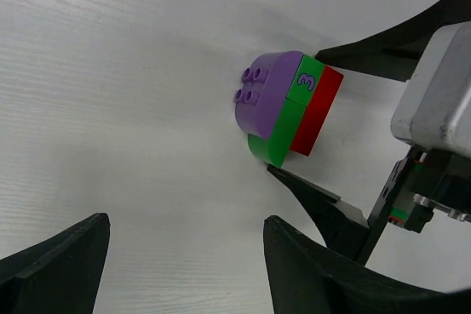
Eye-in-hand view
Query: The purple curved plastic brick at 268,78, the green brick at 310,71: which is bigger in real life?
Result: the purple curved plastic brick
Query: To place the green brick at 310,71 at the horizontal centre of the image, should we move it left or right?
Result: left
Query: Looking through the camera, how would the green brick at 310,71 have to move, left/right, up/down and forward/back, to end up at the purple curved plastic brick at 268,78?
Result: 0.031 m left / 0.007 m down / 0.008 m back
